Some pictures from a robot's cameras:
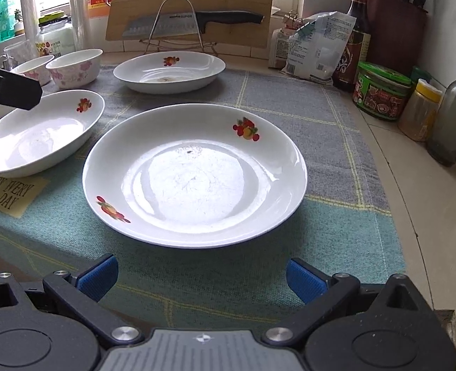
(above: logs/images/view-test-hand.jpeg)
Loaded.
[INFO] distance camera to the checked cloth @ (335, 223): 21.2 cm
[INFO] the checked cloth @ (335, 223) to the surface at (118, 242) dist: 17.6 cm
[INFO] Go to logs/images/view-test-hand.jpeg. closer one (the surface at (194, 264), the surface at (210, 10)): The surface at (194, 264)
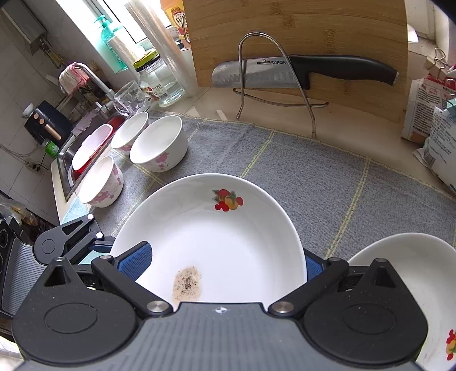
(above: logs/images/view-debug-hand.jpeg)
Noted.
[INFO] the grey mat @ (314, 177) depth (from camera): 24.5 cm
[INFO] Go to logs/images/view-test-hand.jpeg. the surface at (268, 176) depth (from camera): 23.6 cm
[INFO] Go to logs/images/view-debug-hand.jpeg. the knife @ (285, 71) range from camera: 23.6 cm
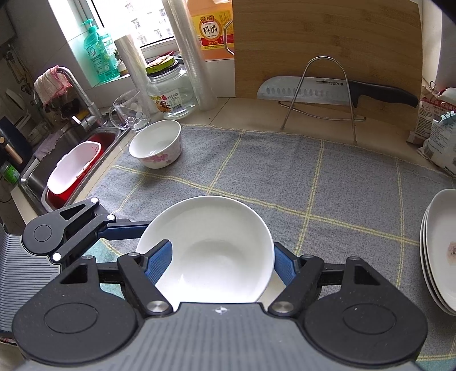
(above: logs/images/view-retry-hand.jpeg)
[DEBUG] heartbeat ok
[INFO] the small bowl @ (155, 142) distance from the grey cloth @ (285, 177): 27.3 cm
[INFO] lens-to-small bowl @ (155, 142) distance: 42.4 cm
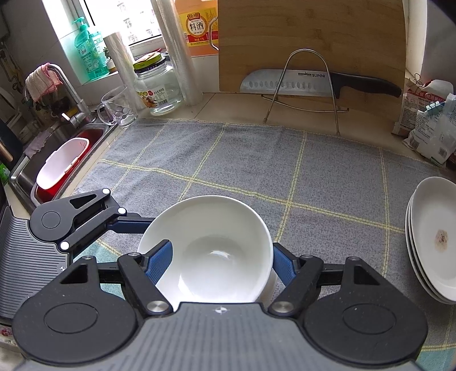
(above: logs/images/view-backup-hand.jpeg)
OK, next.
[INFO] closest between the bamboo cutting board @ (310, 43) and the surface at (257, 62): The bamboo cutting board @ (310, 43)
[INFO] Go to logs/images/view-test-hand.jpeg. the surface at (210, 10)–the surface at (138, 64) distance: 18.7 cm
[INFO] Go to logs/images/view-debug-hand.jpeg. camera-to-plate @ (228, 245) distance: 15.8 cm
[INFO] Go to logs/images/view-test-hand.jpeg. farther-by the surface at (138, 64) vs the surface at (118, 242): 24.4 cm
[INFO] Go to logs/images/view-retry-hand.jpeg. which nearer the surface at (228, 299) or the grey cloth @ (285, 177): The surface at (228, 299)
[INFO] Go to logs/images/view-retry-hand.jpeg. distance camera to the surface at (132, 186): 39.2 cm
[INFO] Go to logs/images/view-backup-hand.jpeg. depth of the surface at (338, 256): 22.2 cm
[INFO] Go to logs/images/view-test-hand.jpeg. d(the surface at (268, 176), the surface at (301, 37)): 36.0 cm
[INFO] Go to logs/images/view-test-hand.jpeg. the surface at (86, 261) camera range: 16.7 cm
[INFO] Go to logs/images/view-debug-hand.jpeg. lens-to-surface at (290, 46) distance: 21.4 cm
